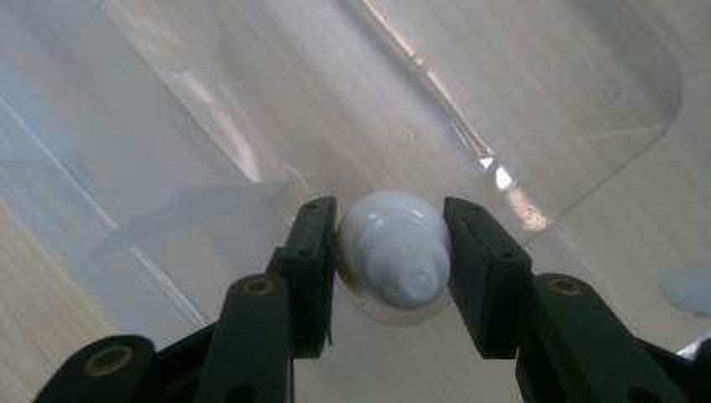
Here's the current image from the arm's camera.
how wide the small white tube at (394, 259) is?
~0.027 m
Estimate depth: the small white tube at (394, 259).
~0.078 m
